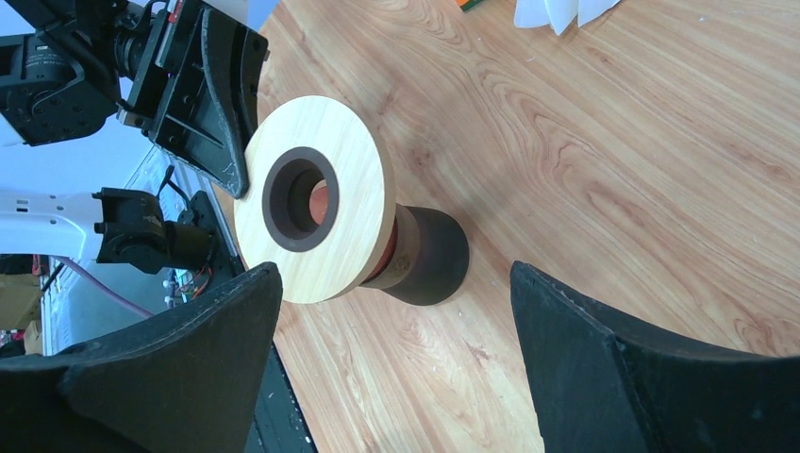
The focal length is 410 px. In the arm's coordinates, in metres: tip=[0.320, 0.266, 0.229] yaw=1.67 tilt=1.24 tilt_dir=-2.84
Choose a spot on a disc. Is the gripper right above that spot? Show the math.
Disc: pixel (312, 145)
Going straight down, the gripper lands at: (529, 314)
Offset right in the image ≈ -0.065 m
Offset up in the image ≈ 0.083 m
Image right, in the arm's axes = (cos(yaw), sin(yaw)) = (cos(1.67), sin(1.67)) = (-0.099, 0.995)
Image up, in the arm's axes = (-sin(yaw), cos(yaw)) = (-0.995, -0.099)
Move = offset right × image right + offset up × image up = -0.065 × (-0.099, 0.995) + 0.083 × (-0.995, -0.099) = (-0.076, -0.073) m
Goal = tip + move = (0.320, 0.266) + (-0.076, -0.073) = (0.244, 0.193) m
Length of the move = √((-0.076)² + (-0.073)²) = 0.105 m
Lined up (within 0.02 m)? 0.105 ≥ 0.02, so no
